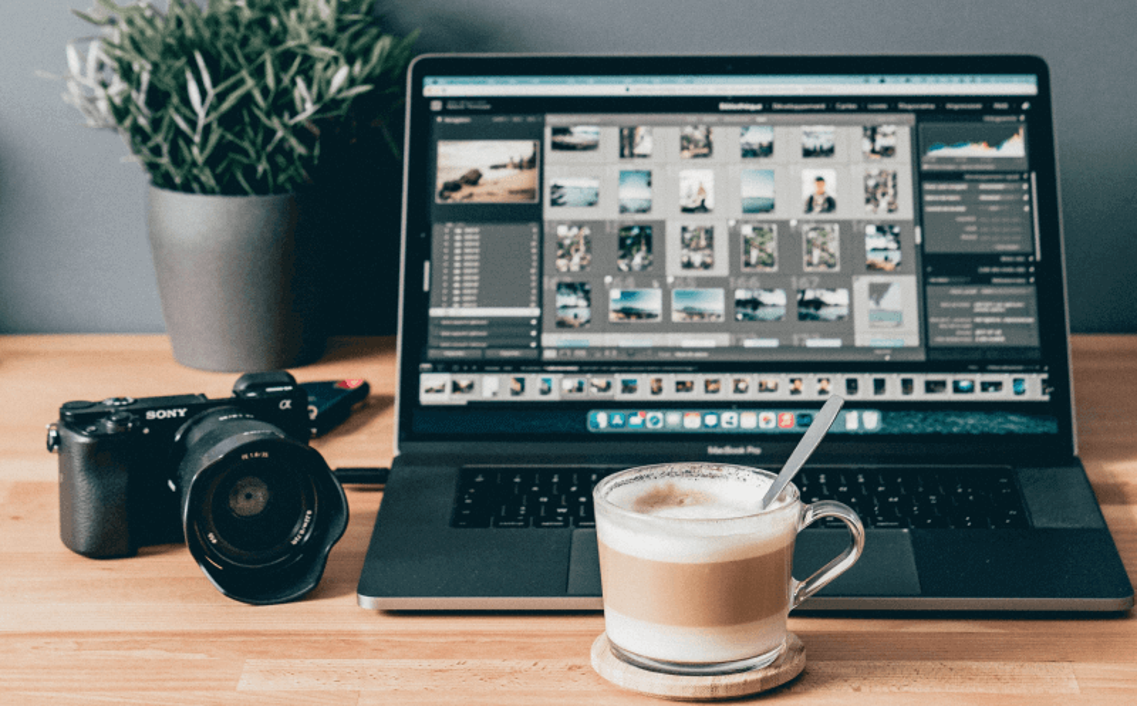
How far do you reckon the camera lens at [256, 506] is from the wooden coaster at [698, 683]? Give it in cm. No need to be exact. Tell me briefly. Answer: About 23 cm, straight-line.
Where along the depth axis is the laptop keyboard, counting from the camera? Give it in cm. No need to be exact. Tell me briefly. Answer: About 80 cm from the camera.
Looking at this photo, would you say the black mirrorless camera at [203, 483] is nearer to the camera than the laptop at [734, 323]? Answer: yes
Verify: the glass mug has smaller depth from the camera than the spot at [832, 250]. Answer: yes
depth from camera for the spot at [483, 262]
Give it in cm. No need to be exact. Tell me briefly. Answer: Depth: 87 cm.
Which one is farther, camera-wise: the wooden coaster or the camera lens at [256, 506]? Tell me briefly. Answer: The camera lens.
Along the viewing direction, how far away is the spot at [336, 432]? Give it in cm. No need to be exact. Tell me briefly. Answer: Maybe 93 cm.
